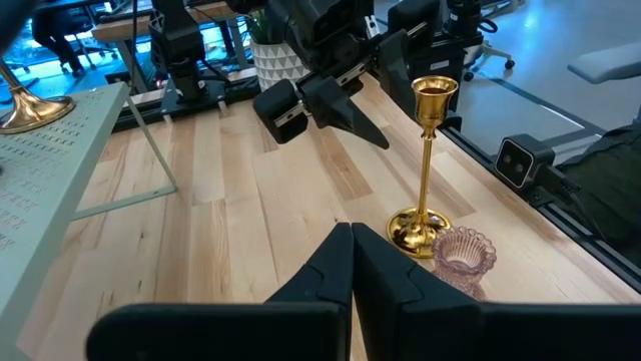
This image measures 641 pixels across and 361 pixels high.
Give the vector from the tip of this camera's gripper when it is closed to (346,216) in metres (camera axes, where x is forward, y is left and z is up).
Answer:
(0.263, -0.017, -0.017)

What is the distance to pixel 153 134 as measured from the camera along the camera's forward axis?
1.981ft

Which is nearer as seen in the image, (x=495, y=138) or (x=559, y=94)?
(x=495, y=138)

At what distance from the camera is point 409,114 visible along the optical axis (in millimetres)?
283

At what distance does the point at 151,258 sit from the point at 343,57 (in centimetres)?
29.7

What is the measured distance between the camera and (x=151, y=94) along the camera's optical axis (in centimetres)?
75.4

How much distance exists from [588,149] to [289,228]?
63.1cm

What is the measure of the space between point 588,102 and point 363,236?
2557mm

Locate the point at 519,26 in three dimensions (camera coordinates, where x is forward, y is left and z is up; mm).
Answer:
(3201, -1961, 1572)

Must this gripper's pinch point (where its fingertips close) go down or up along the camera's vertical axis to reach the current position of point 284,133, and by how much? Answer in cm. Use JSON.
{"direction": "up", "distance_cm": 6.8}

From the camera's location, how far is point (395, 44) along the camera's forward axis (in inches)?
11.42

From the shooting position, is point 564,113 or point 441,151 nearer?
point 441,151

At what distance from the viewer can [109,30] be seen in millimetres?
1616

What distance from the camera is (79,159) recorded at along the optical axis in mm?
238

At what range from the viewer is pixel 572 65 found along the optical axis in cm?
72.3

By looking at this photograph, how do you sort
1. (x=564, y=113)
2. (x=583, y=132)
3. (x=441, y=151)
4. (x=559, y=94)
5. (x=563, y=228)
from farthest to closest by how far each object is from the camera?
(x=559, y=94) > (x=564, y=113) > (x=583, y=132) > (x=441, y=151) > (x=563, y=228)

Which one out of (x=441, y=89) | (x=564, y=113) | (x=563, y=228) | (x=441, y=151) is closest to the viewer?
(x=441, y=89)

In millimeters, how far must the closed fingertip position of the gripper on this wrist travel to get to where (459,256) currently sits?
130

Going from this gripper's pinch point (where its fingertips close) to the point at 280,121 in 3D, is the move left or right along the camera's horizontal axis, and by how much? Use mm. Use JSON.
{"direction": "left", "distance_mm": 48}

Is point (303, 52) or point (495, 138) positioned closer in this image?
point (303, 52)

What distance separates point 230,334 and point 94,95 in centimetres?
40.2

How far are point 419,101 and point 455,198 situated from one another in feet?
0.562

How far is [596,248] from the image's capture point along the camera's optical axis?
294 mm

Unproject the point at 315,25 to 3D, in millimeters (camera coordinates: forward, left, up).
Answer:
(256, 5, 126)

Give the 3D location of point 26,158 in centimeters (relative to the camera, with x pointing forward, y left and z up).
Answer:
(25.3, 23.4, 2.0)

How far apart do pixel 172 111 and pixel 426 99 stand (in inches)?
21.45

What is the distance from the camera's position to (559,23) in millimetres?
3109
